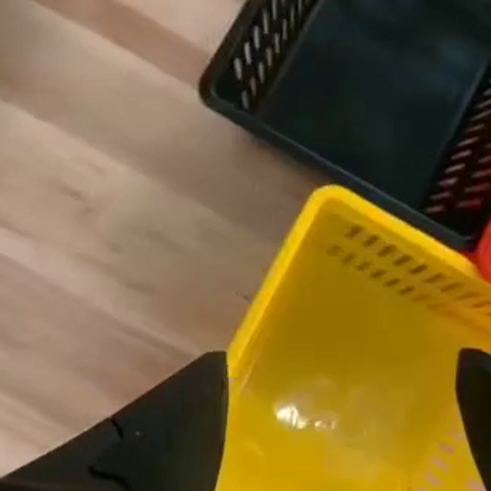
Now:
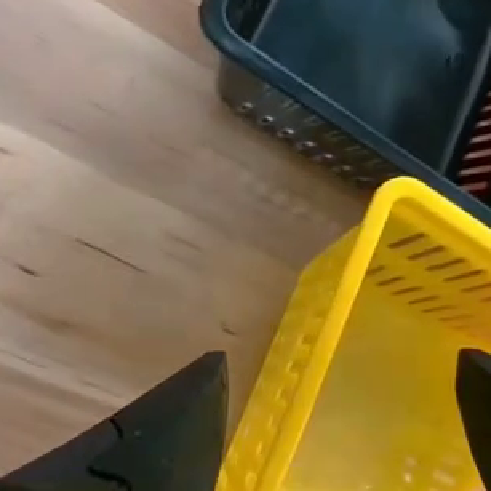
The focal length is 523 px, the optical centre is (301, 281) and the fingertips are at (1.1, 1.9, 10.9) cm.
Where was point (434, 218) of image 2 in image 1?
[358, 213]
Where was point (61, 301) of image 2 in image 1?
[136, 270]
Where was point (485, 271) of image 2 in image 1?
[409, 255]
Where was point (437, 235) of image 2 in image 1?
[369, 227]
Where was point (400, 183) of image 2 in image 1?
[329, 189]
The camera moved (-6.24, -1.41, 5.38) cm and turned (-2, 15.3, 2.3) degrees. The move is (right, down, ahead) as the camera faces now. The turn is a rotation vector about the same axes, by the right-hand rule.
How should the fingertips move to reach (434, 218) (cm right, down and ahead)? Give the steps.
In image 1: (358, 213)
Lens distortion: small
Corrected for the turn = (358, 213) rotated by (2, -15.3, -2.3) degrees = (214, 194)
Parallax in x = 214 - 434 = -220 px
Pixels from centre = 214 - 301 = -87 px
Depth = (focal length × move right - pixels from centre × move ahead) / parallax = (523 × (-6.24) - (-87) × 5.38) / (-220) = (-3263.52 - (-468.06)) / (-220) = -2795.46 / (-220) = 12.7 cm
Right of the camera = (x - centre x) × depth / focal length = (434 - 301) × 12.7 / 523 = 3.2 cm
Down from the camera = (y - centre y) × depth / focal length = (218 - 281) × 12.7 / 523 = -1.5 cm
Offset = (right, down, depth) - fingertips = (3.2, -1.5, 12.7) - (1.1, 1.9, 10.9) = (2.1, -3.4, 1.8) cm
Is that point where the fingertips would close? no
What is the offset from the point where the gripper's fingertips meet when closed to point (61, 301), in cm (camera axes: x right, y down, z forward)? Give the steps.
In image 1: (136, 270)
Lens distortion: small
Corrected for the turn = (136, 270) rotated by (2, -15.3, -2.3) degrees = (-37, 259)
Parallax in x = -37 - 61 = -98 px
Pixels from centre = -37 - 301 = -338 px
Depth = (focal length × move right - pixels from centre × move ahead) / parallax = (523 × (-6.24) - (-338) × 5.38) / (-98) = (-3263.52 - (-1818.44)) / (-98) = -1445.08 / (-98) = 14.7 cm
Right of the camera = (x - centre x) × depth / focal length = (61 - 301) × 14.7 / 523 = -6.7 cm
Down from the camera = (y - centre y) × depth / focal length = (301 - 281) × 14.7 / 523 = 0.6 cm
Offset = (right, down, depth) - fingertips = (-6.7, 0.6, 14.7) - (1.1, 1.9, 10.9) = (-7.8, -1.3, 3.8) cm
Is that point where the fingertips would close? no
